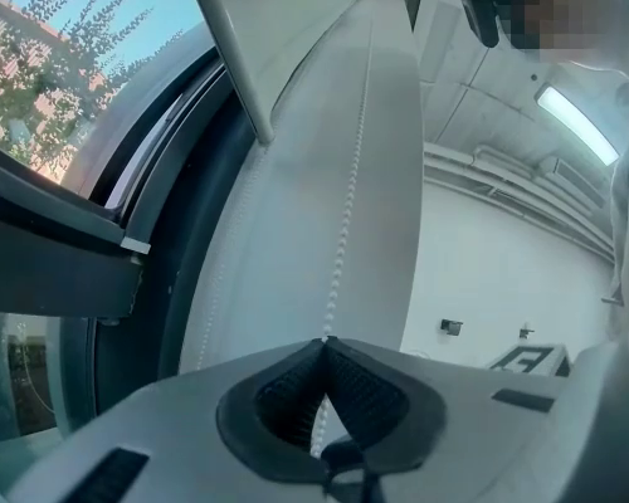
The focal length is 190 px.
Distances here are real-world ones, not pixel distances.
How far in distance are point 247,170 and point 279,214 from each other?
78 mm

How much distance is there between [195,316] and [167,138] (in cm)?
19.1

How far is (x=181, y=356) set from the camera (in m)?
0.174

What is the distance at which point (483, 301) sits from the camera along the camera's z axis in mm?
1451

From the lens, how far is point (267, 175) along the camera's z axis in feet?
0.722

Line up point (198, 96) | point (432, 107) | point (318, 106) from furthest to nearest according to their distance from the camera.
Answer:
point (432, 107) → point (318, 106) → point (198, 96)

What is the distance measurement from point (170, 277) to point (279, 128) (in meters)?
0.230

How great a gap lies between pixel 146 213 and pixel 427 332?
1.888 m

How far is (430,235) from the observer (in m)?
1.649

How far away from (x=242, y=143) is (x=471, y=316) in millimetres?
2120

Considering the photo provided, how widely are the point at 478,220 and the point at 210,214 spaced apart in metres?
2.394

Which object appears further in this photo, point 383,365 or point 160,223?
point 160,223

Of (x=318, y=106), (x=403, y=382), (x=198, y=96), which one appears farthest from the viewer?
(x=318, y=106)

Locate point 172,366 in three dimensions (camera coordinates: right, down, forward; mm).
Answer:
(-154, 125, 161)

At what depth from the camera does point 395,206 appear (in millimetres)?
193

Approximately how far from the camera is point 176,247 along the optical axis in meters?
0.169

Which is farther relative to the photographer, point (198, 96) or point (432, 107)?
point (432, 107)

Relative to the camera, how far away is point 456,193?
1741 millimetres

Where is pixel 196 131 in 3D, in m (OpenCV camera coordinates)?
(-0.133, -0.135, 0.173)

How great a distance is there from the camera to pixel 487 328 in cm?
138.1

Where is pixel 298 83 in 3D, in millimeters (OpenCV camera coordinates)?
(-29, -291, 264)

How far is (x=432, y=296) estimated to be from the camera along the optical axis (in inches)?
59.80

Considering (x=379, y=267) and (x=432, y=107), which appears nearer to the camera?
(x=379, y=267)
